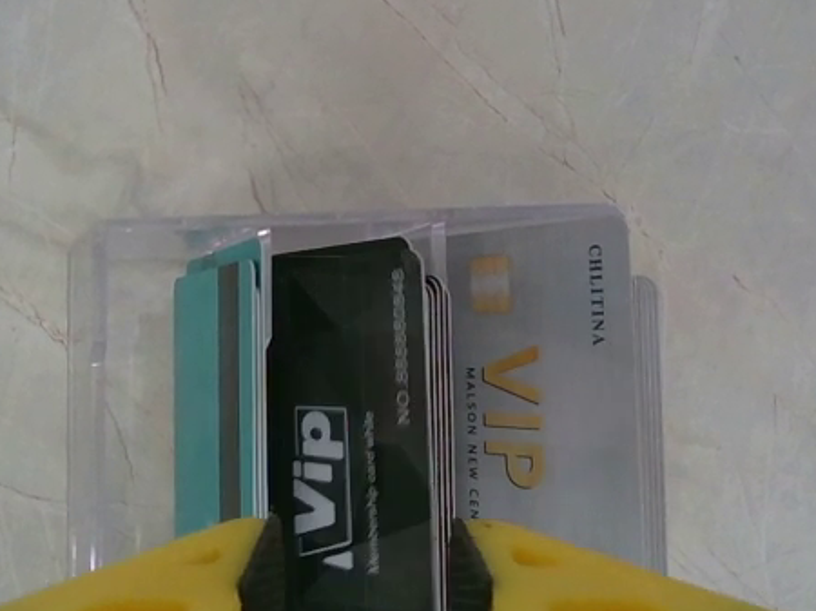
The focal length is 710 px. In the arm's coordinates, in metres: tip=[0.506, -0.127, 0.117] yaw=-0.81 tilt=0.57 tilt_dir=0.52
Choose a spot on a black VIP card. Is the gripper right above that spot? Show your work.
Black VIP card: at (349, 481)
Going straight down, the gripper lands at: (333, 499)
Gap right in the picture ≈ 0.003 m
Gap up in the picture ≈ 0.004 m
Picture right, in the arm's axes = (cos(yaw), sin(yaw)) = (cos(-0.81), sin(-0.81)) = (0.689, -0.724)
Picture up, in the arm's axes = (-sin(yaw), cos(yaw)) = (0.724, 0.689)
Move = gap right × picture right + gap up × picture up = 0.003 × (0.689, -0.724) + 0.004 × (0.724, 0.689) = (0.005, 0.001) m
New position = tip + move = (0.506, -0.127) + (0.005, 0.001) = (0.511, -0.126) m
Length of the move = √(0.005² + 0.001²) = 0.005 m
Lined up (within 0.02 m)? 0.005 < 0.02, so yes
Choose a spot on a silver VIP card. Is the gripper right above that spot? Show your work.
Silver VIP card: at (550, 448)
Going straight down, the gripper lands at: (333, 499)
Gap right in the picture ≈ 0.039 m
Gap up in the picture ≈ 0.009 m
Picture right, in the arm's axes = (cos(yaw), sin(yaw)) = (cos(-0.81), sin(-0.81)) = (0.689, -0.724)
Picture up, in the arm's axes = (-sin(yaw), cos(yaw)) = (0.724, 0.689)
Move = gap right × picture right + gap up × picture up = 0.039 × (0.689, -0.724) + 0.009 × (0.724, 0.689) = (0.033, -0.022) m
New position = tip + move = (0.506, -0.127) + (0.033, -0.022) = (0.539, -0.149) m
Length of the move = √(0.033² + (-0.022)²) = 0.040 m
Lined up (within 0.02 m)? 0.040 ≥ 0.02, so no
